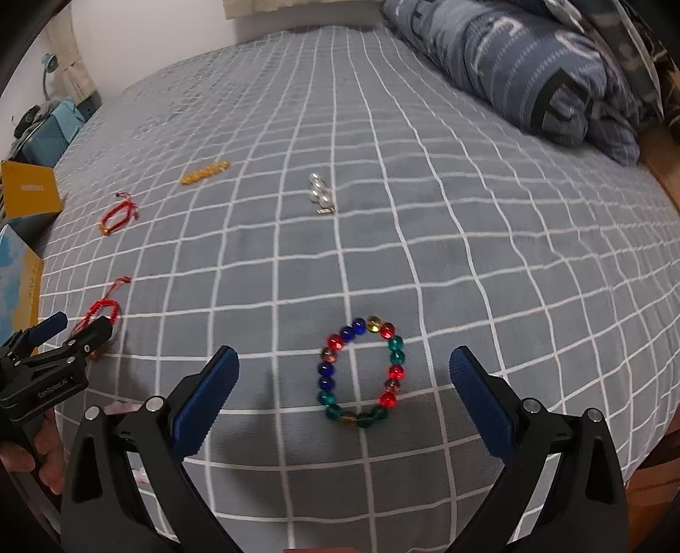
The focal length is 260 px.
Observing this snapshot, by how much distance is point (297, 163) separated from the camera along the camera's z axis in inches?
10.07

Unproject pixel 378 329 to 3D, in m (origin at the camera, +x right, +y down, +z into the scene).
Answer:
(0.020, 0.034, 0.164)

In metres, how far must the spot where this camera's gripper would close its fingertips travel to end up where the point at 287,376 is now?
0.050

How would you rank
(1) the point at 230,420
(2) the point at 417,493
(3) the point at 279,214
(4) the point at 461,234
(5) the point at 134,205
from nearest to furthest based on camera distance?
(2) the point at 417,493 → (1) the point at 230,420 → (4) the point at 461,234 → (3) the point at 279,214 → (5) the point at 134,205

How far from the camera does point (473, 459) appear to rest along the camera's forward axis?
114 millimetres

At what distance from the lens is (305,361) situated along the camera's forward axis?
0.509 ft

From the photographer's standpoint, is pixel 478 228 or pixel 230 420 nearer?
pixel 230 420

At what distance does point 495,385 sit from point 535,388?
0.097m

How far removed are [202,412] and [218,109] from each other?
555mm

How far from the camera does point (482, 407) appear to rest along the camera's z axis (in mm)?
76

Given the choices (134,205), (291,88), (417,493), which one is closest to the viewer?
(417,493)

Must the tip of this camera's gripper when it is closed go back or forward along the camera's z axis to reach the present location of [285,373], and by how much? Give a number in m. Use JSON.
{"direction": "forward", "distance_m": 0.022}

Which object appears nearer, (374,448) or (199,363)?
(374,448)

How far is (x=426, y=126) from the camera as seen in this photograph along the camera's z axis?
288 millimetres

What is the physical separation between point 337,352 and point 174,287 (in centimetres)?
14.5

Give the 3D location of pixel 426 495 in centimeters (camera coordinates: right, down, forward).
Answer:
(4.5, 12.5, 10.5)

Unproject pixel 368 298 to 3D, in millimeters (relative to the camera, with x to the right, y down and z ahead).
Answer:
(14, 15, 175)

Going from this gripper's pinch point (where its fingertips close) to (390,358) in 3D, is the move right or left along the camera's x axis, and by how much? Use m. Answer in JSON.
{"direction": "right", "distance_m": 0.026}

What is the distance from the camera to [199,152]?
300 mm

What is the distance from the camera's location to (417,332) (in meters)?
0.162

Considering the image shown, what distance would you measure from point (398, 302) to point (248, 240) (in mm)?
129

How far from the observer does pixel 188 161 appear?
28.9cm

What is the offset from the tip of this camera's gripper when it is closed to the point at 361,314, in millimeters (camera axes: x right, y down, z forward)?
(8, -12, 40)

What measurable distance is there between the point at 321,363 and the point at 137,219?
0.273 m

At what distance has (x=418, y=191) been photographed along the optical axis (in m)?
0.220

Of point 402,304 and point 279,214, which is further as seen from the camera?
point 279,214
